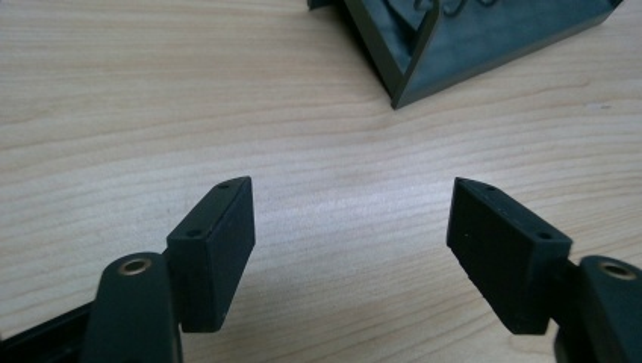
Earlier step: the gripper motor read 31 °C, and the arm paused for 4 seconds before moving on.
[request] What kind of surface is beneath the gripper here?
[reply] A pale, wood-grained tabletop
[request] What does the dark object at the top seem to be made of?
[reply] Probably dark plastic
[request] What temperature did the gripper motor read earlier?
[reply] The gripper motor read 31 °C.
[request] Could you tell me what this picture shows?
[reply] Two black gripper jaws are open above a pale, grained surface, with part of a dark, angular tray-like object at the top edge.
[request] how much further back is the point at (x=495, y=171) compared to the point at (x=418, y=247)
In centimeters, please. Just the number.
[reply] 2.9
